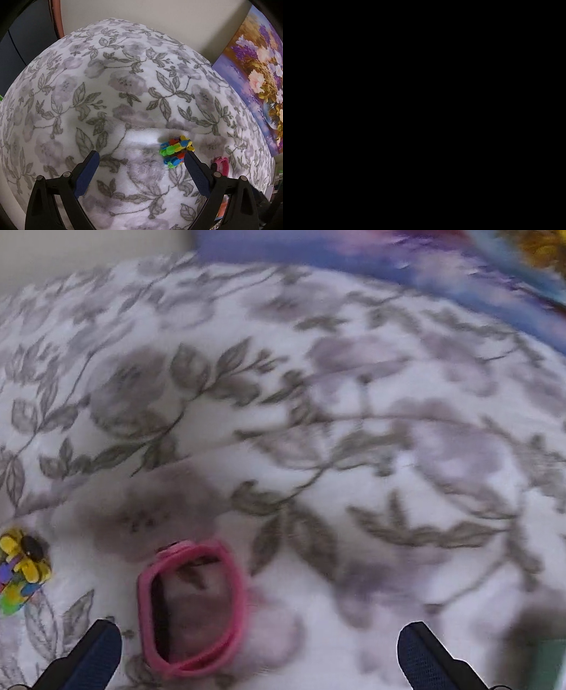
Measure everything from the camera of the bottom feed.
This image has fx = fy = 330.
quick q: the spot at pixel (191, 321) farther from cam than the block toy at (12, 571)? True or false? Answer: true
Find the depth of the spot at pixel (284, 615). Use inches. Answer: about 5.5 inches
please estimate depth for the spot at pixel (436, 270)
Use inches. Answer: about 9.1 inches
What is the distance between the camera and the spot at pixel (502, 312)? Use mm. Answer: about 232 millimetres
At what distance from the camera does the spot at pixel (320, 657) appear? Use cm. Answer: about 12.9 centimetres
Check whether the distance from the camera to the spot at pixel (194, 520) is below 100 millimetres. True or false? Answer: false
